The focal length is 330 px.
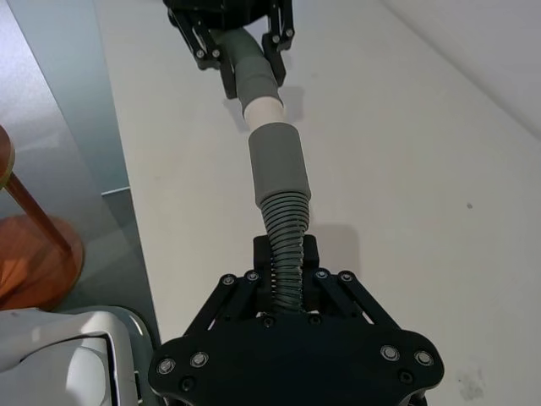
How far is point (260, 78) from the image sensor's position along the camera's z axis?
0.20m

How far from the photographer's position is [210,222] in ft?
0.92

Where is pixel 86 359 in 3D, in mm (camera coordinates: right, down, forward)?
(-276, 235, 490)

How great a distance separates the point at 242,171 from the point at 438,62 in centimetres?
30.5

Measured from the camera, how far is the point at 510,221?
0.924 ft

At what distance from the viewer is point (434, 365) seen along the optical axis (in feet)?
0.34

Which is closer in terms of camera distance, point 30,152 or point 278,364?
point 278,364

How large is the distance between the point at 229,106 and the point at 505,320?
31.3 cm

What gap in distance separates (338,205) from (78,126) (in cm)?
83.3

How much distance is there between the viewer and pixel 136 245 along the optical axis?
93.2 centimetres

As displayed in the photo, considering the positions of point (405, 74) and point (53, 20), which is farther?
point (53, 20)

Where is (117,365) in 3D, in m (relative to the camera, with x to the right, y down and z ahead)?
(-0.244, 0.257, 0.517)

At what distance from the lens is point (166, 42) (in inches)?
17.07

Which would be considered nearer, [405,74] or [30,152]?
[405,74]

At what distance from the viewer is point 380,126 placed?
352 millimetres

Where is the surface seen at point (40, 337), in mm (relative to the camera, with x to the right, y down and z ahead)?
(-364, 211, 516)

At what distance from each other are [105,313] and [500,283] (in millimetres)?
563

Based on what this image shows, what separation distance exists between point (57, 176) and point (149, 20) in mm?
821

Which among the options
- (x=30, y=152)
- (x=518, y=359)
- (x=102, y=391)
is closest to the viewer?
(x=518, y=359)

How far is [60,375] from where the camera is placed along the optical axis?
0.47 meters

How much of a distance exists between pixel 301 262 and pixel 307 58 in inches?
13.39

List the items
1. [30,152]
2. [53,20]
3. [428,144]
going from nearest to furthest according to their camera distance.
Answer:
[428,144] < [53,20] < [30,152]

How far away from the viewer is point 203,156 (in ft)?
1.06
